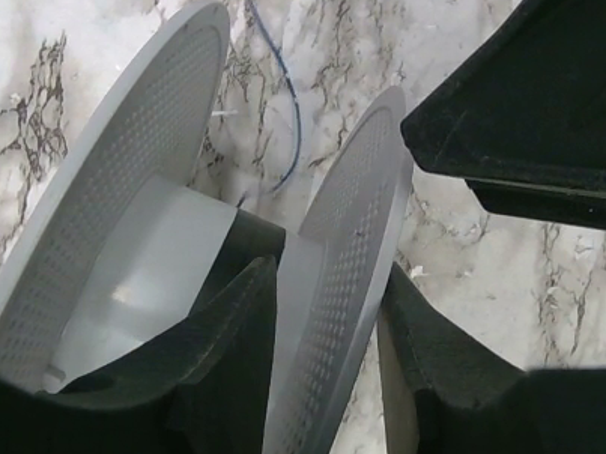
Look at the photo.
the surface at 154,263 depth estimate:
173 millimetres
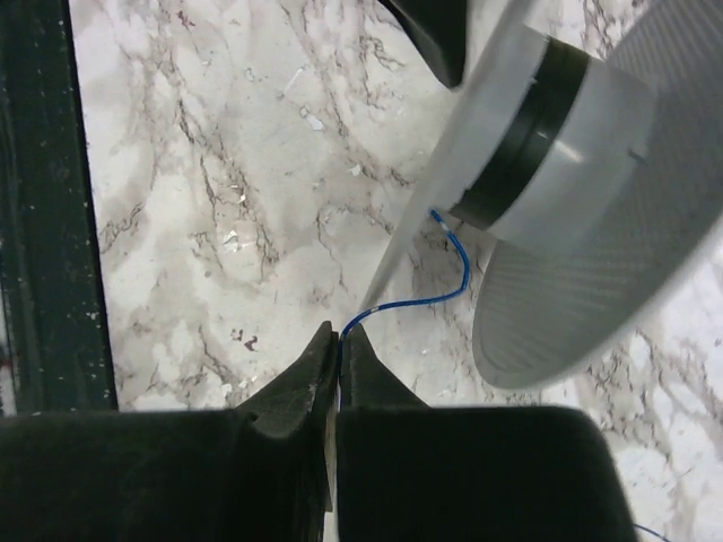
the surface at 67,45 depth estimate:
295 millimetres
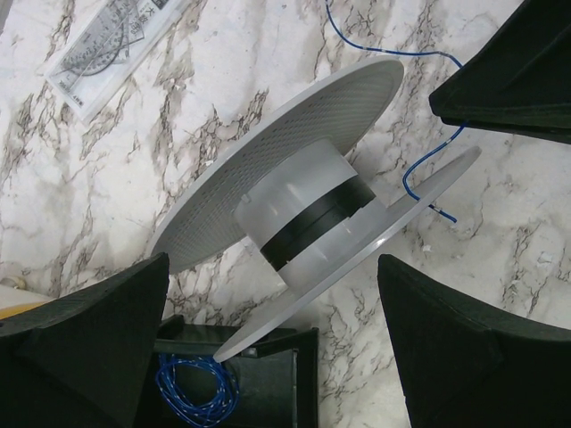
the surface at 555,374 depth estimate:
51 millimetres
